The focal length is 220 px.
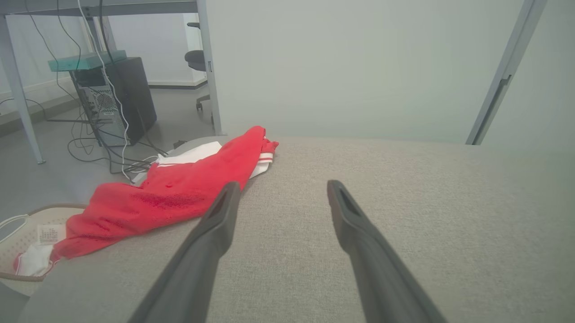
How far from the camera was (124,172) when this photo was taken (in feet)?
3.587

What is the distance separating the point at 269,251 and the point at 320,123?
0.676 metres

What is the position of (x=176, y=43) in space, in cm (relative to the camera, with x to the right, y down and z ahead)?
(-125.5, -146.7, 248.6)

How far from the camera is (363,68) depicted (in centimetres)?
74.1

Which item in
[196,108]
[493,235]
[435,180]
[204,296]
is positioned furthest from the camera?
[196,108]

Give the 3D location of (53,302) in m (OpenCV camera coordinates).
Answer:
(-0.244, 0.137, 0.216)

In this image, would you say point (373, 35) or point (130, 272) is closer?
point (130, 272)

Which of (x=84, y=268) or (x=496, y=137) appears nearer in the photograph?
(x=84, y=268)

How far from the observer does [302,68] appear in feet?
2.489

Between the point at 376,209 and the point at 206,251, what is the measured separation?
0.289 meters

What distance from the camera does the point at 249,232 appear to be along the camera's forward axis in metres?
0.282

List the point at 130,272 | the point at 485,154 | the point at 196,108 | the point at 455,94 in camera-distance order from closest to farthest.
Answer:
1. the point at 130,272
2. the point at 485,154
3. the point at 455,94
4. the point at 196,108

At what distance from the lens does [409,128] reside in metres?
0.835

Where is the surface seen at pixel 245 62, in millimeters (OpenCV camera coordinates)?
(-143, -381, 764)

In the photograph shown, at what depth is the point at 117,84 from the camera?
3.991 ft

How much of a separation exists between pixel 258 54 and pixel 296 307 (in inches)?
29.98

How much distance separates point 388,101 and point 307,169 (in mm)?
564

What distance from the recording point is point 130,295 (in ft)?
0.735

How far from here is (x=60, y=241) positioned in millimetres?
263

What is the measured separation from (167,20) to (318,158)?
9.338 ft

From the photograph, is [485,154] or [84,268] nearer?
[84,268]

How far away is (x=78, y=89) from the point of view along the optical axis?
1.138 metres

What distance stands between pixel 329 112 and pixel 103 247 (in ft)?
2.465
